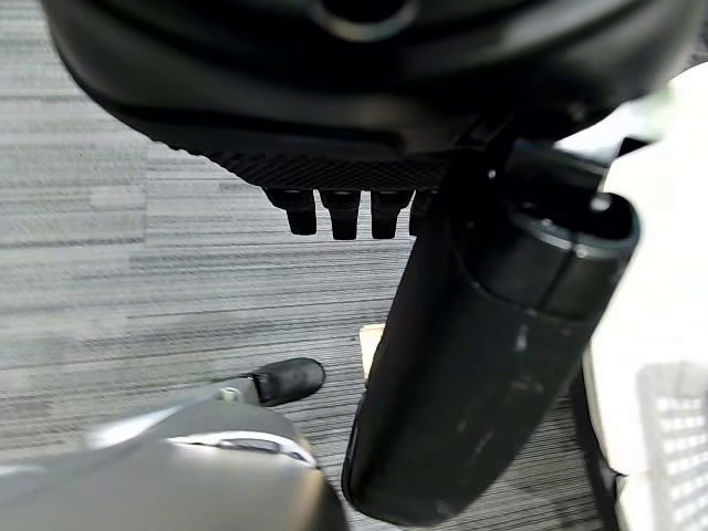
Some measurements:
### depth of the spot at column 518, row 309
about 4.8 cm

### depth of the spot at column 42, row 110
about 59.8 cm

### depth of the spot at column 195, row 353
about 54.8 cm

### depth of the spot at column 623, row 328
about 28.0 cm

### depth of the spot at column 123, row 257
about 56.7 cm

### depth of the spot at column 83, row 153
about 59.5 cm

